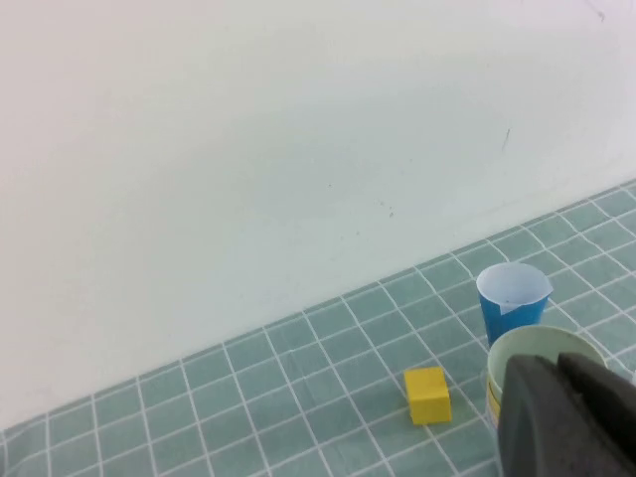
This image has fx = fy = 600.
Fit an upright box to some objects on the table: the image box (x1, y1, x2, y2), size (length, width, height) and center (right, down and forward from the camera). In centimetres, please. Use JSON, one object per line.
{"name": "yellow cube", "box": [404, 367, 451, 424], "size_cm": [3.7, 3.5, 3.8], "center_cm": [10.2, 14.9, 56.3]}

